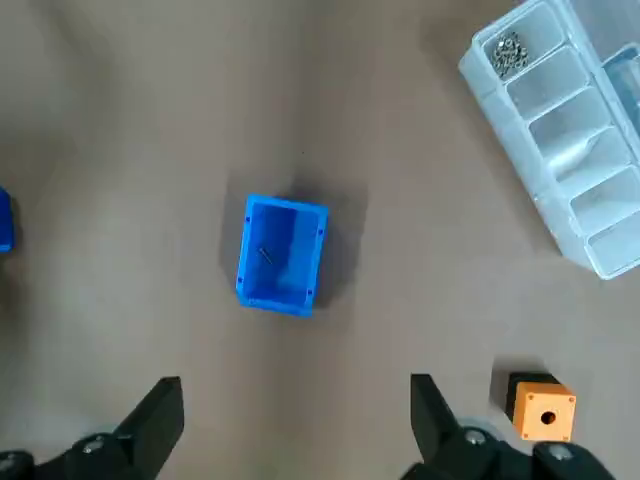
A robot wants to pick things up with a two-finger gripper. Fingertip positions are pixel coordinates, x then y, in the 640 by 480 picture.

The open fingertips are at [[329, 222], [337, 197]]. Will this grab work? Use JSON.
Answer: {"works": false, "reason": "finger_hits_object"}

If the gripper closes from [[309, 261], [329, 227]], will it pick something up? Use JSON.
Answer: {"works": false, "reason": "finger_hits_object"}

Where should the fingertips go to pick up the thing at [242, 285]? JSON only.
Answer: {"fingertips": [[303, 257], [330, 259]]}

